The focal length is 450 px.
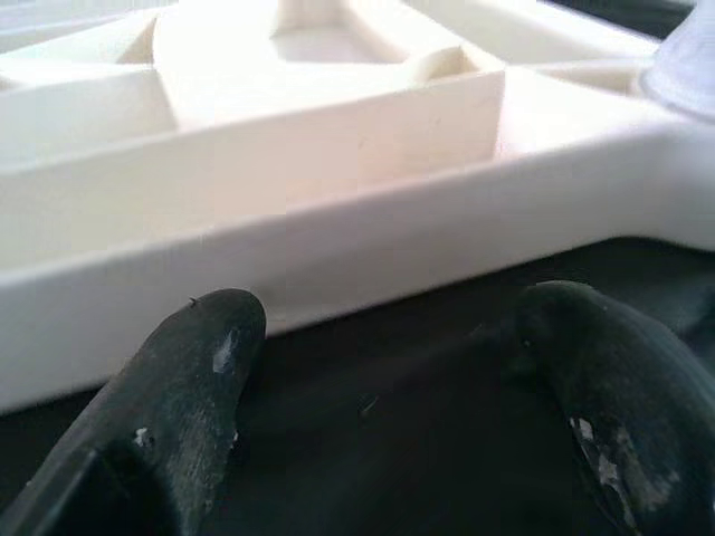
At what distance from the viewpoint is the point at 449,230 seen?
0.100 m

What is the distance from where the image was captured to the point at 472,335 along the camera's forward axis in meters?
0.100

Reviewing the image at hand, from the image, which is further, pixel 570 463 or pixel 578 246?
pixel 578 246

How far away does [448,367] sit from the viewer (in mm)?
95

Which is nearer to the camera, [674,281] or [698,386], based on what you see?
[698,386]

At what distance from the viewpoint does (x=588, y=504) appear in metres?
0.077

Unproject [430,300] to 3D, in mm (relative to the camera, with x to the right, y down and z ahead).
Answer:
(17, 9, 107)

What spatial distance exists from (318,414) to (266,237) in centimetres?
3.6

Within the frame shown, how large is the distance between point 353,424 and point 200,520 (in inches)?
1.28

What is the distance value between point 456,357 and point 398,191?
3.7 cm

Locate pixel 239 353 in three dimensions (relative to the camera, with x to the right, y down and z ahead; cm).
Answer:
(-2.0, 1.5, 7.7)

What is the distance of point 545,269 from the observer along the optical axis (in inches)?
4.37

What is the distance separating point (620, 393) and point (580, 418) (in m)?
0.011

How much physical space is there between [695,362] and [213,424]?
0.225 ft

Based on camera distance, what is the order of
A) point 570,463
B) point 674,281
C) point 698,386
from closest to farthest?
point 698,386
point 570,463
point 674,281

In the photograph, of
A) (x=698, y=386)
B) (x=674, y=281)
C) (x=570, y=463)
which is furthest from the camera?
(x=674, y=281)

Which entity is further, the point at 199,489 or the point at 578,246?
the point at 578,246

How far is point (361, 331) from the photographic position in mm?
102

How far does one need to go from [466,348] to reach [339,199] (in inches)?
1.67

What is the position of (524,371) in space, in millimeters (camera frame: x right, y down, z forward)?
(34, 22, 93)

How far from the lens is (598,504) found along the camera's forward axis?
77 mm

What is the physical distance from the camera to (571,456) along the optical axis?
3.17 inches

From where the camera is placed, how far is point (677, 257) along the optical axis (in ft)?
0.376
